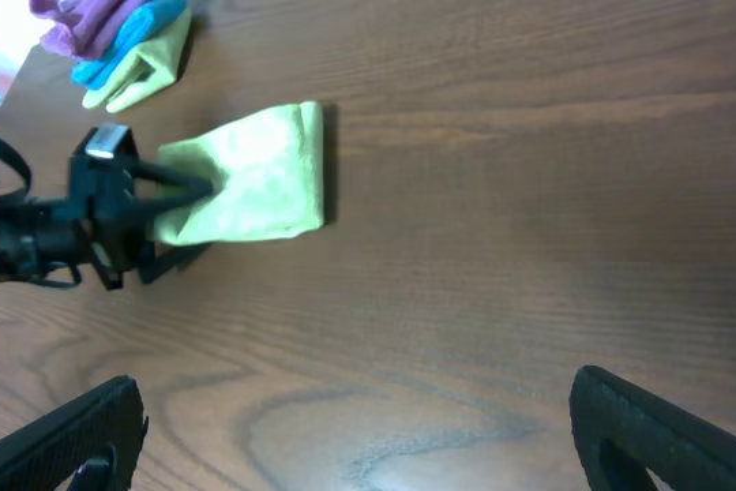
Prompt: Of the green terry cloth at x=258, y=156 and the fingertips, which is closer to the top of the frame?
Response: the green terry cloth at x=258, y=156

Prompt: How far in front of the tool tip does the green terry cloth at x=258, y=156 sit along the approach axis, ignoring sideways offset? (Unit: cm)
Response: 28.8

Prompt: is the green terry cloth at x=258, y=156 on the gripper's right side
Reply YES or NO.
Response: NO

